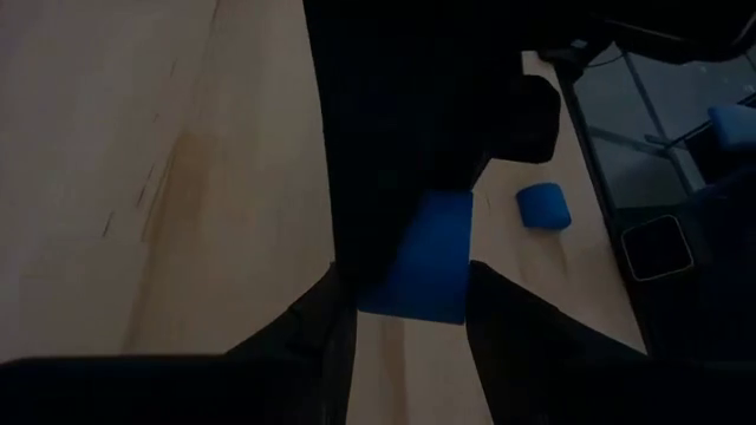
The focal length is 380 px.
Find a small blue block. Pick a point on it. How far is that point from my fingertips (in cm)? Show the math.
Where the fingertips would meet: pixel (416, 283), depth ≈ 11.0 cm
Small blue block: pixel (545, 211), depth ≈ 27.9 cm
Forward = object depth − fingertip depth = 27.9 − 11.0 = 16.9 cm
Right of the fingertips ≈ 11.0 cm
Down from the fingertips ≈ -2.2 cm
Total distance = √(forward² + right² + down²) = √(16.9² + 11.0² + (-2.2)²) = 20.3 cm
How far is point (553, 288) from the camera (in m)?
0.27
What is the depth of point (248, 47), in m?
0.27
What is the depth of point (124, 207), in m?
0.20
